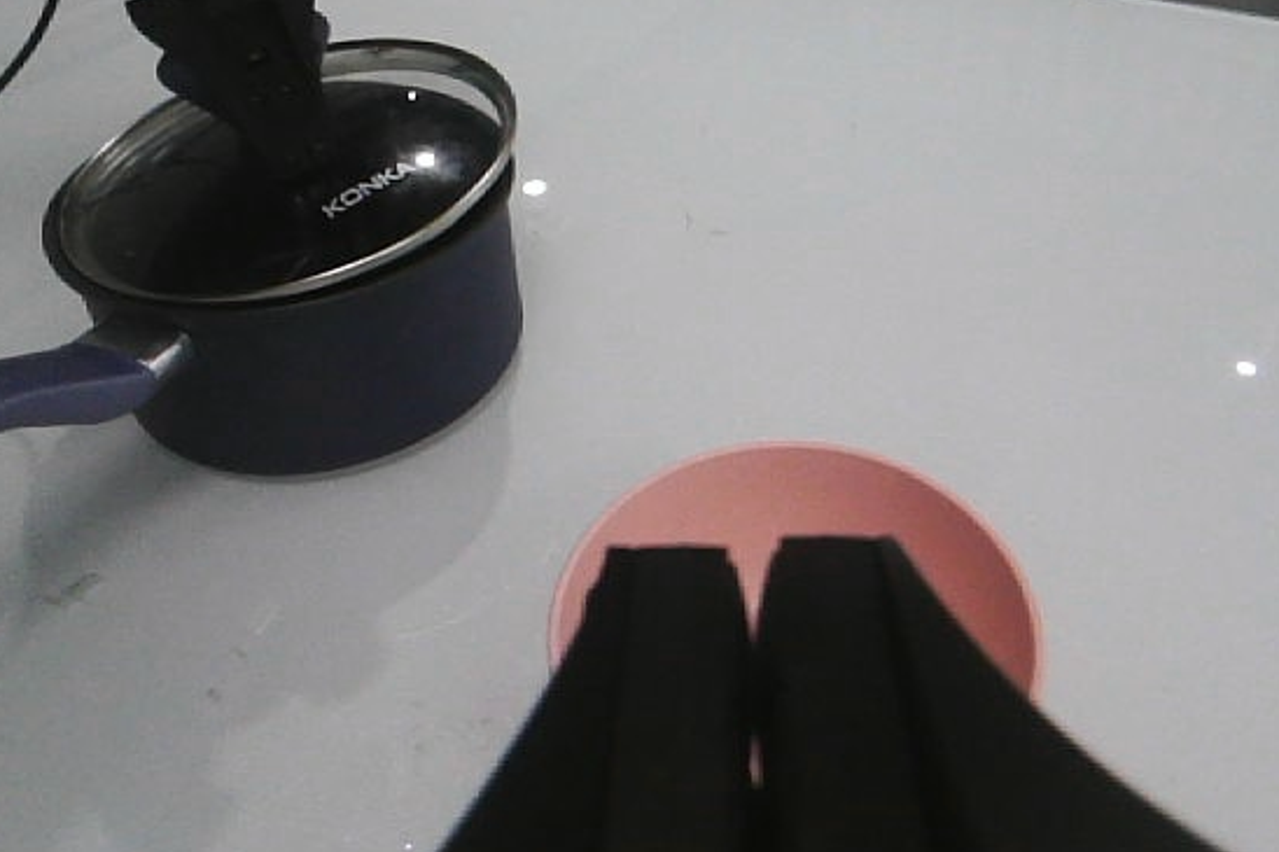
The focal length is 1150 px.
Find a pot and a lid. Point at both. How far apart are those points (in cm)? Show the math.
Pot: pixel (304, 325), depth ≈ 38.7 cm
Lid: pixel (169, 215), depth ≈ 42.0 cm
Gap in the image plane ≈ 7.2 cm
Depth gap = 42.0 − 38.7 = 3.3 cm
Distance = √(gap in the image plane² + depth gap²) = √(7.2² + 3.3²) = 7.9 cm
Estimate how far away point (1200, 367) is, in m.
0.490
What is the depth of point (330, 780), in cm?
34.0
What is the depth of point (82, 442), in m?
0.453
